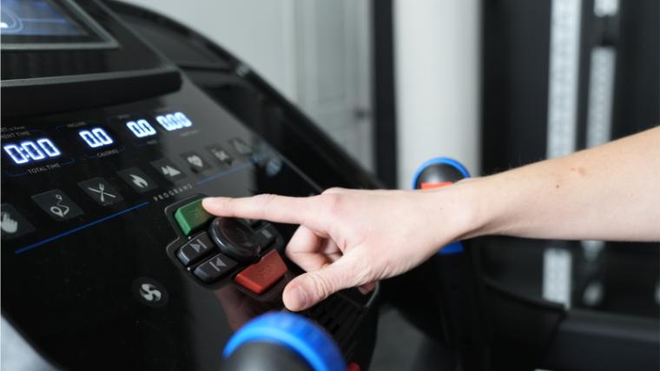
Does the black control panel at x=227, y=250 sit beyond the 100cm mark from the camera?
1) No
2) Yes
Answer: 1
What is the depth value of the surface at x=152, y=140?
1) 67.3cm
2) 99.8cm
Answer: 1
How far is the black control panel at x=227, y=250 from the surface at x=154, y=290?
1) 12.3cm
2) 6.6cm
Answer: 2
Tell me the distance between the camera and the surface at x=198, y=211.
1) 31.3cm
2) 125.5cm
3) 62.6cm
4) 251.4cm
Answer: 3
Quick one: depth of the surface at x=392, y=214?
1) 129.0cm
2) 90.9cm
3) 64.0cm
4) 45.1cm
Answer: 3
What's the range from the camera to the surface at x=154, y=290?
1) 56.2cm
2) 26.0cm
Answer: 1
need distance the surface at x=152, y=140 to the surface at x=392, y=214
1) 11.1cm
2) 18.7cm
Answer: 2
